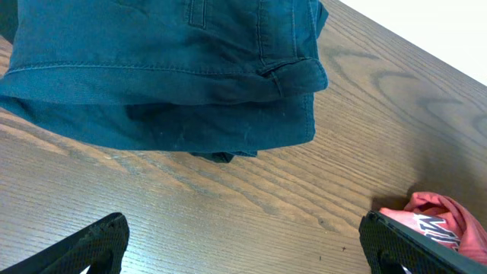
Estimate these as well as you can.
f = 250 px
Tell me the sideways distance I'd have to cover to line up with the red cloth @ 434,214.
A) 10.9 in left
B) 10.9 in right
B)
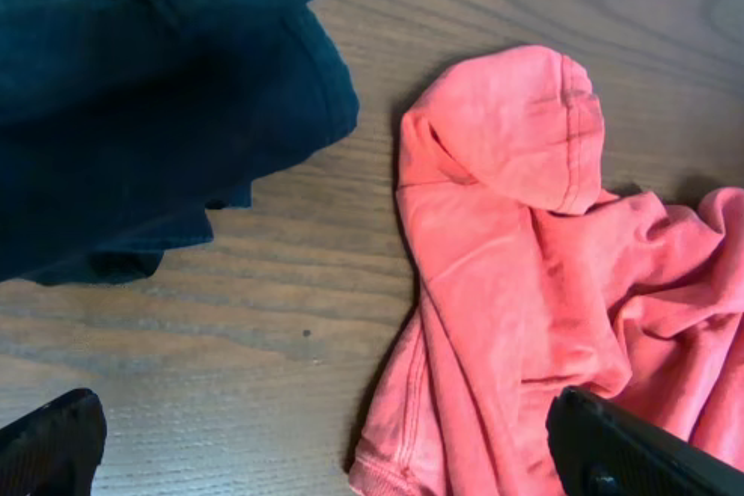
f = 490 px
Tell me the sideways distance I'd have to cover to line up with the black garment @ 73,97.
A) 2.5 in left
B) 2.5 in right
A)
